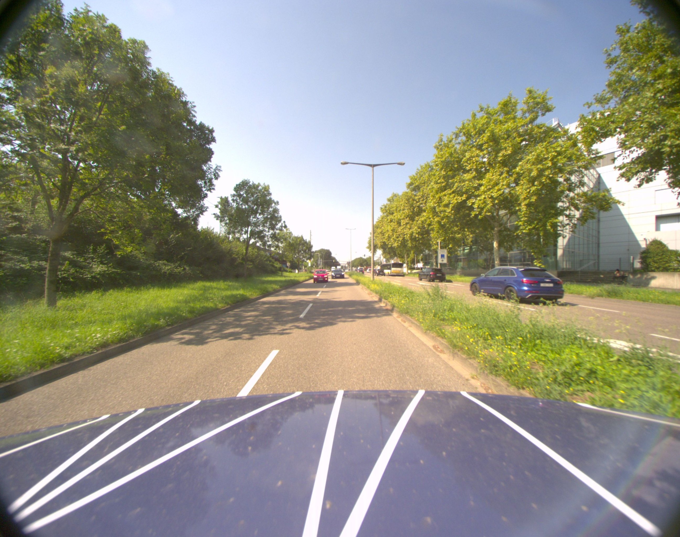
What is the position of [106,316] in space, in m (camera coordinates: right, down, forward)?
(-7.52, 1.46, 7.66)

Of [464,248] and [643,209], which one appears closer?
[643,209]

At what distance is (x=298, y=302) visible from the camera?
38.8 ft

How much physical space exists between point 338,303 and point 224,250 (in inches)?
720

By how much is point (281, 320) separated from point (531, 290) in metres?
9.35

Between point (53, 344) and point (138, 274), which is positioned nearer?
point (53, 344)

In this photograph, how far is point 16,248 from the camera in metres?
10.2

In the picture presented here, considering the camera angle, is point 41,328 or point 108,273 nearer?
point 41,328

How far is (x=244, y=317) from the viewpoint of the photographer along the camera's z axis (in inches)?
337

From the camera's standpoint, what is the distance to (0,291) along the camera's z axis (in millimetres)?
7857

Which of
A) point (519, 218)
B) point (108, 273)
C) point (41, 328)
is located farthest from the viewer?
point (519, 218)

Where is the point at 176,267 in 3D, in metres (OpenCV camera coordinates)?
(-11.80, -0.27, 17.05)

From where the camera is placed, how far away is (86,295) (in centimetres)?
1014

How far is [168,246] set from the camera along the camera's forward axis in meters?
18.5

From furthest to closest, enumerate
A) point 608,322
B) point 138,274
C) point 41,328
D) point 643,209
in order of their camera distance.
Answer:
point 643,209 → point 138,274 → point 608,322 → point 41,328

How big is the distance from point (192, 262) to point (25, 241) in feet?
29.7

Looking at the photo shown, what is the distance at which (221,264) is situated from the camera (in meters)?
23.5

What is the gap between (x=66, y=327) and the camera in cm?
627

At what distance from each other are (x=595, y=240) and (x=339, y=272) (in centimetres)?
4354

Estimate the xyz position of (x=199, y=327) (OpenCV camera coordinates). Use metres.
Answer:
(-4.26, 1.71, 7.19)

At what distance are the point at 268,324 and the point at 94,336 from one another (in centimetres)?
374

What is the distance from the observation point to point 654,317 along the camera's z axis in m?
8.01

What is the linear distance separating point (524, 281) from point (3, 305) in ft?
60.1
